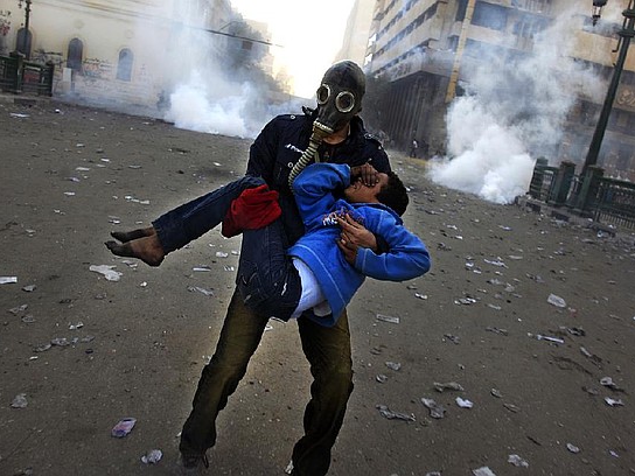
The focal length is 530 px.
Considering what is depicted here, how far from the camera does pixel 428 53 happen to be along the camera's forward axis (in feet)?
127

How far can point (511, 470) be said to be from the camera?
253 cm

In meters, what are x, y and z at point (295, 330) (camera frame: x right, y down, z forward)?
(-0.15, 0.65, 3.73)

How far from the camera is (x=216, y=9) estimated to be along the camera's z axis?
4655cm

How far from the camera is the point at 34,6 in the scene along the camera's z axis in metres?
30.6

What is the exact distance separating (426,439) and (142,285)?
2344mm

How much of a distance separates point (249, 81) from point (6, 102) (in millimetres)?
35760

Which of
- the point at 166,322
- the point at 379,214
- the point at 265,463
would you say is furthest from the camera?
the point at 166,322

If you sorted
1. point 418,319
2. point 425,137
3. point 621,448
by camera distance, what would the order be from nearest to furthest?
point 621,448 → point 418,319 → point 425,137

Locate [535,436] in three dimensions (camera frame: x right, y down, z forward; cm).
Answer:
(117, 107, 287)

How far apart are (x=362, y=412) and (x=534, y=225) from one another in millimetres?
9071

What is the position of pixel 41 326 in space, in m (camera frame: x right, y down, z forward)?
(-1.59, 0.51, 3.06)

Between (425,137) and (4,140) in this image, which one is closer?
(4,140)

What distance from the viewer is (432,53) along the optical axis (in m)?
38.4

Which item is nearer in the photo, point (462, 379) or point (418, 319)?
point (462, 379)

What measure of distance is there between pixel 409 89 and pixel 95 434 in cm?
4479

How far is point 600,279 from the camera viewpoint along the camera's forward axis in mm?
6880

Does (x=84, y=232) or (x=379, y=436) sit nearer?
(x=379, y=436)

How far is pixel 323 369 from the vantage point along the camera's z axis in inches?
75.2

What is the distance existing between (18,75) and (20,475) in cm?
1813

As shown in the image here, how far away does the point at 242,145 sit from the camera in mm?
15575

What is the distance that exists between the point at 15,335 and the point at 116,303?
71 centimetres

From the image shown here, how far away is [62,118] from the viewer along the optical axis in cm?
1344
